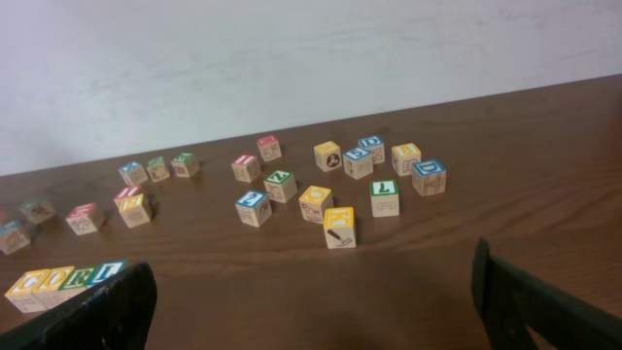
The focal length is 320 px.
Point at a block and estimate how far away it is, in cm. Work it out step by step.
Position in the image: (340, 233)
Edges: (338, 208), (340, 247)
Size in the image = √((340 - 338)² + (247 - 208)²) = 39 px
Real size ≈ 4.0 cm
Depth = focal length × real size / size in the image = 320 × 4.0 / 39 = 32.8 cm
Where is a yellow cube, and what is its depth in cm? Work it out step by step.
Position in the image: (406, 154)
Edges: (405, 144), (408, 174)
Size in the image = √((408 - 405)² + (174 - 144)²) = 30 px
Real size ≈ 4.1 cm
Depth = focal length × real size / size in the image = 320 × 4.1 / 30 = 43.7 cm
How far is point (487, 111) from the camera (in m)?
0.54
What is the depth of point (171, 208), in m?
0.46
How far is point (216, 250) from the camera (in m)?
0.36
